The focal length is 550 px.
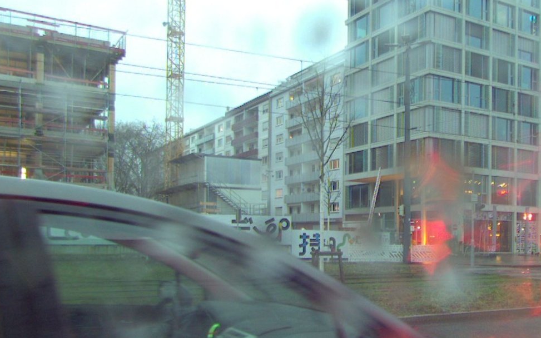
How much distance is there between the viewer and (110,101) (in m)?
45.3

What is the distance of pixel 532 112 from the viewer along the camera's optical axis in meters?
64.1

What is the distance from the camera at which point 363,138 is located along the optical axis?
6459cm

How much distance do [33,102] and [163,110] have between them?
25935 mm

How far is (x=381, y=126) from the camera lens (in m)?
61.8

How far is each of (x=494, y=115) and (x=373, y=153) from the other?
44.3ft

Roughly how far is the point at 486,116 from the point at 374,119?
11980mm

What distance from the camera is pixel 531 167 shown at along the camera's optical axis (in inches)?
2486

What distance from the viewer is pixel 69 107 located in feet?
161

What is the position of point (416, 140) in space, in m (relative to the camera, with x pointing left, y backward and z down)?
(-15.05, -56.66, -2.72)

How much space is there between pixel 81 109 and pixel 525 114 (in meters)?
48.1

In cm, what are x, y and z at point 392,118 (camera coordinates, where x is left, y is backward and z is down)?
(-1322, -5999, -522)

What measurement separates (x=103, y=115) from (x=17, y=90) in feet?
20.3

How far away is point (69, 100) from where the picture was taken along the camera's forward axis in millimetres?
43980

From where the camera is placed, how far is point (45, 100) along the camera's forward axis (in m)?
47.5

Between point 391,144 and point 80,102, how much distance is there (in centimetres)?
3178

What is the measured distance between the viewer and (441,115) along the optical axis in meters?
57.2

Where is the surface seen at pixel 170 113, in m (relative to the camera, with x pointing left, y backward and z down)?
(11.93, -66.97, -6.27)
